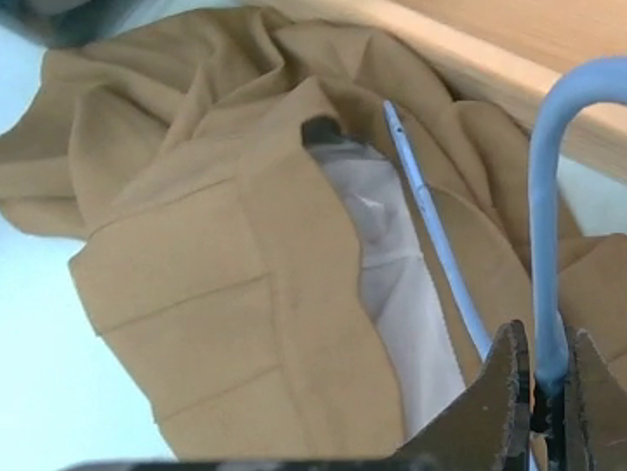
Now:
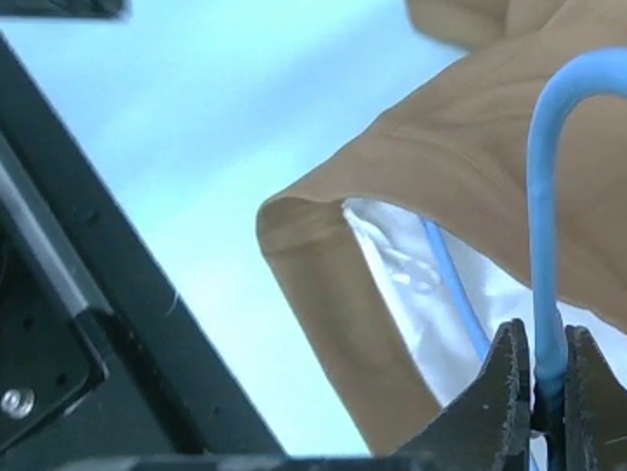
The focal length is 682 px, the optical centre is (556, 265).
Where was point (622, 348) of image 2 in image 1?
out of view
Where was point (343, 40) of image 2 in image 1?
out of view
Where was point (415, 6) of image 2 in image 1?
[11, 212]
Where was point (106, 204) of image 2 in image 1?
out of view
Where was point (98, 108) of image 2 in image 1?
out of view
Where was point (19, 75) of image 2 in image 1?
out of view
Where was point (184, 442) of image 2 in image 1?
out of view
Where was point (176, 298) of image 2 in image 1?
out of view
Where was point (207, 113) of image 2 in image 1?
out of view
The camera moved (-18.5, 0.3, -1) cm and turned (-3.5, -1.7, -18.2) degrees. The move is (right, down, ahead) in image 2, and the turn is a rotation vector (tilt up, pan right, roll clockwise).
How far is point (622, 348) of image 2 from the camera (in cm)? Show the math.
Same point in image 1: out of view, so can't triangulate
Estimated depth ≈ 31.7 cm
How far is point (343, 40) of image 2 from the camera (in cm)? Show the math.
Same point in image 1: out of view, so can't triangulate
Estimated depth ≈ 40.3 cm
